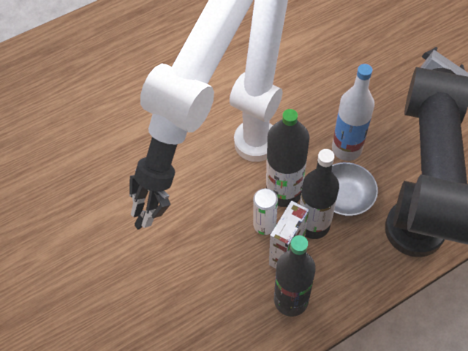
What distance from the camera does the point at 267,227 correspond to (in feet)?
4.62

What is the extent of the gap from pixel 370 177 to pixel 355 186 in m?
0.04

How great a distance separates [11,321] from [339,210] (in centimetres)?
77.7

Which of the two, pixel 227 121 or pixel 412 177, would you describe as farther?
pixel 227 121

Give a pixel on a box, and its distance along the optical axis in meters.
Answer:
[287,231], 1.275 meters

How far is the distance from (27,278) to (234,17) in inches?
30.80

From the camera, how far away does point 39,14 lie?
288.0 cm

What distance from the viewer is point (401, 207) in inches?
51.49

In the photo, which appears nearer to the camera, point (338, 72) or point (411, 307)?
point (338, 72)

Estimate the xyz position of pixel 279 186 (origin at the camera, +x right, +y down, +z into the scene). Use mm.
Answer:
(102, 24, 1400)

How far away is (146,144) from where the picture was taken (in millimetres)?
1585

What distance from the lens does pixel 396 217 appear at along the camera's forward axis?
4.406 feet

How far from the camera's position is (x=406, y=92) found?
1.64m

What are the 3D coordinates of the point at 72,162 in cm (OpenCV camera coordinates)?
(-40.6, -3.2, 156.4)

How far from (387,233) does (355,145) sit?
220 mm

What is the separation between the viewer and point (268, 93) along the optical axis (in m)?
1.36

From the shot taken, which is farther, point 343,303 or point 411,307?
point 411,307

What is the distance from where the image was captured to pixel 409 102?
127.4cm
